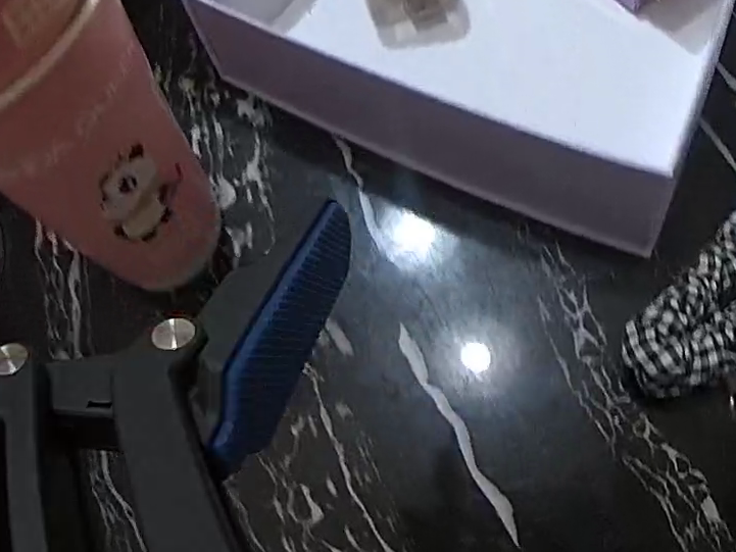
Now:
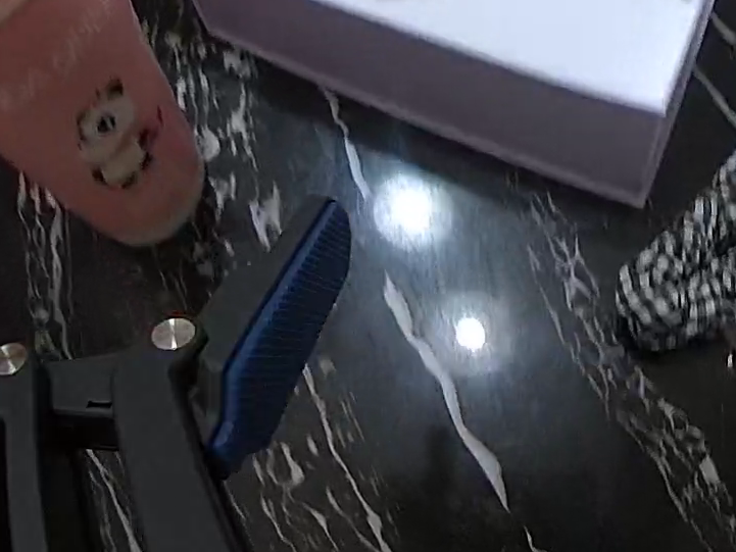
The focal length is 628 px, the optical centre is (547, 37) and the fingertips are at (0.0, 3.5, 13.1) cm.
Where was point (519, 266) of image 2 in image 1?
[529, 317]
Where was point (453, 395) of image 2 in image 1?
[467, 439]
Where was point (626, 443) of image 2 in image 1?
[631, 483]
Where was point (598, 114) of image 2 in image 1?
[606, 169]
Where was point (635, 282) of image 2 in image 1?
[641, 335]
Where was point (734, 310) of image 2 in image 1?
out of view
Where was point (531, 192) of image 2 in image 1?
[540, 244]
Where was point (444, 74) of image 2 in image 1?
[455, 129]
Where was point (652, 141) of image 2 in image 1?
[659, 193]
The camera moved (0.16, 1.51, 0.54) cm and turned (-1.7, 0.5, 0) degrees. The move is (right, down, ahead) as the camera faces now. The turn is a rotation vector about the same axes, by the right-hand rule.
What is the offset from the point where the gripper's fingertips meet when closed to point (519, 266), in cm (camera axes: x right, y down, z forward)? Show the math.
In image 1: (529, 317)
Lens distortion: too large to triangulate
Depth ≈ 21.4 cm
Right of the camera ≈ -1.0 cm
Down from the camera ≈ 8.2 cm
From the fingertips = (right, down, depth) - fingertips = (-1.0, 8.2, 21.4) - (0.0, 3.5, 13.1) = (-1.0, 4.7, 8.3) cm
Between the fingers? no
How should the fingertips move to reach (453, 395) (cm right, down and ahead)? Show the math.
In image 1: (467, 439)
Lens distortion: too large to triangulate
Depth ≈ 18.1 cm
Right of the camera ≈ -3.1 cm
Down from the camera ≈ 11.8 cm
From the fingertips = (right, down, depth) - fingertips = (-3.1, 11.8, 18.1) - (0.0, 3.5, 13.1) = (-3.1, 8.3, 5.0) cm
Between the fingers? no
